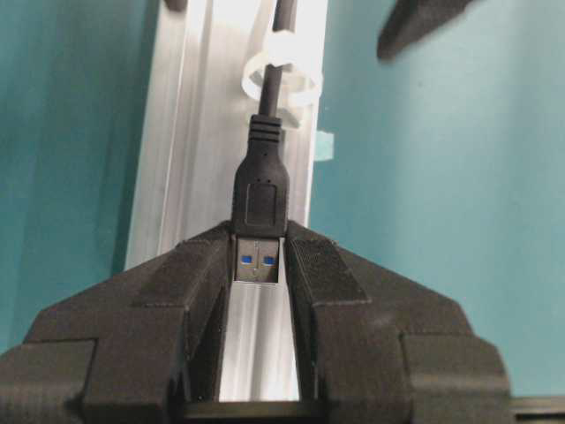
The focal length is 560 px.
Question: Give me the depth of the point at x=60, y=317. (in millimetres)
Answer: The point at x=60, y=317 sits about 84 millimeters away.

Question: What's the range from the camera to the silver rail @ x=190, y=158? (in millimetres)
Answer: Its depth is about 197 millimeters.

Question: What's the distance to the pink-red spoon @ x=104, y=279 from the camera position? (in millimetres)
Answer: I can't tell, because I don't see any pink-red spoon.

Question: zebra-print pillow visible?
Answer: nope

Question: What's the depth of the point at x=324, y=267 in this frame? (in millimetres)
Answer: Looks like 108 millimeters.

